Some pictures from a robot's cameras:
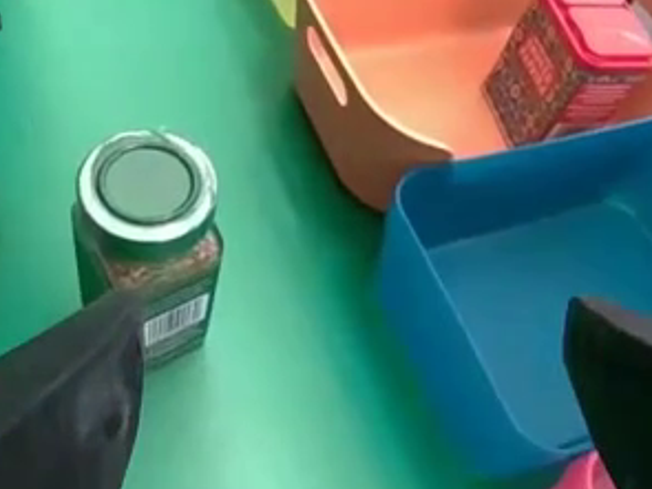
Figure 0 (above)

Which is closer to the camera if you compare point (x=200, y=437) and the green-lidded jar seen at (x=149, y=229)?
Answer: The green-lidded jar seen at (x=149, y=229)
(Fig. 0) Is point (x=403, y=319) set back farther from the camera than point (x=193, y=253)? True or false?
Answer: True
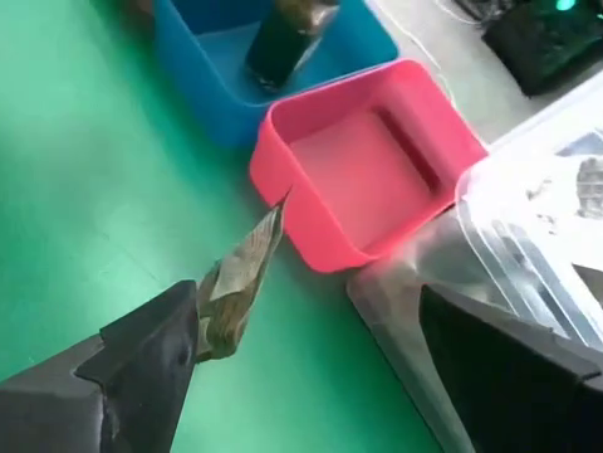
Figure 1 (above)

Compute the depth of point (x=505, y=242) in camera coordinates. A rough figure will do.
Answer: 19 cm
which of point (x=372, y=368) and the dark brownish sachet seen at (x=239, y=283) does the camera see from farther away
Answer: Point (x=372, y=368)
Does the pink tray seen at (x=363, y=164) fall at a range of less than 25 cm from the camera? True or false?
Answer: False
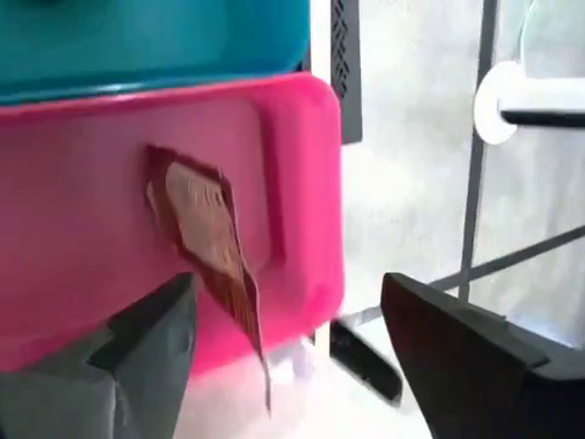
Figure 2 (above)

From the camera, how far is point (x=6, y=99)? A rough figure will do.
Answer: 12 cm
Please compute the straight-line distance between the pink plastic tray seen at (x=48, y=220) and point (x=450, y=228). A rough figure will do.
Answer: 160 cm
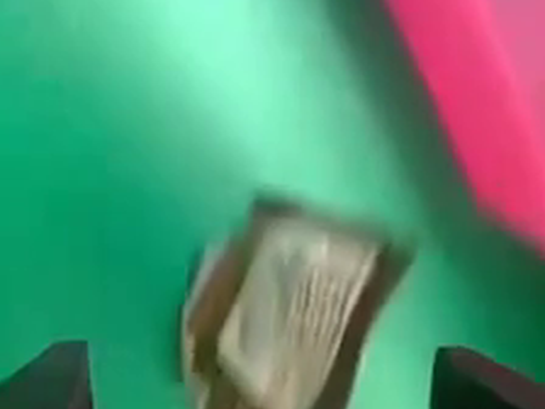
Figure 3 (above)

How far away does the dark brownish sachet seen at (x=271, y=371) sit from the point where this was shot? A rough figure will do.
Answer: 17 cm
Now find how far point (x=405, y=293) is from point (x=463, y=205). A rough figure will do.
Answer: 3 cm
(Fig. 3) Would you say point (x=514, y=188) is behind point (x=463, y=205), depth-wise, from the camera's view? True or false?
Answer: False
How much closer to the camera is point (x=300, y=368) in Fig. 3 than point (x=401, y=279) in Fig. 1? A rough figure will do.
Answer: 10 cm
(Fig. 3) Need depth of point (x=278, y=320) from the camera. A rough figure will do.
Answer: 18 cm
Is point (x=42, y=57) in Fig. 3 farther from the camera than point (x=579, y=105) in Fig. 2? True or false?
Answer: False
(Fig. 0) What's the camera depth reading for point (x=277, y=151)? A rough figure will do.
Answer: 38 cm
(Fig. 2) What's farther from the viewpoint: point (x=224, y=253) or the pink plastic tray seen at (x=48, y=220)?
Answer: The pink plastic tray seen at (x=48, y=220)
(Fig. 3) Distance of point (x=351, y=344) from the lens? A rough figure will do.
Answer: 16 cm
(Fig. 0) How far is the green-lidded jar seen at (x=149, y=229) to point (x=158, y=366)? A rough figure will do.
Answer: 11 cm
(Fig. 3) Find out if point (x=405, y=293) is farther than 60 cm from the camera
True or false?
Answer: False
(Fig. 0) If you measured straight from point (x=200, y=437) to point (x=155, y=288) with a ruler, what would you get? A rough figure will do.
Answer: 8 cm
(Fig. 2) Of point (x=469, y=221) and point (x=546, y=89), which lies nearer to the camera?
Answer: Point (x=546, y=89)
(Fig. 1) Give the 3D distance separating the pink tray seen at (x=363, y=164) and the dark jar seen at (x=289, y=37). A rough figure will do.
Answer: 13 cm
